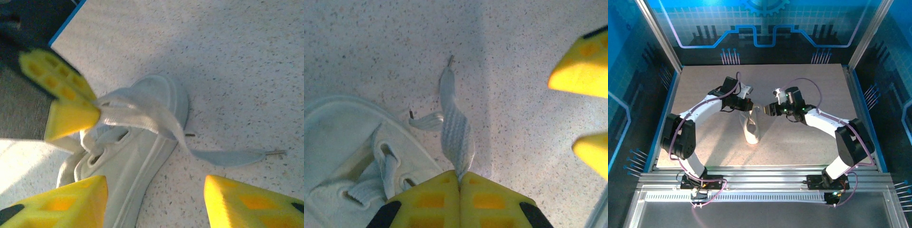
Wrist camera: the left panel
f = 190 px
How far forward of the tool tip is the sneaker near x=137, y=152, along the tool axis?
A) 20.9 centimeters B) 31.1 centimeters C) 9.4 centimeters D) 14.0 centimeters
C)
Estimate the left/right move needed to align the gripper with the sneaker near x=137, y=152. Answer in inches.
left 0.7 inches
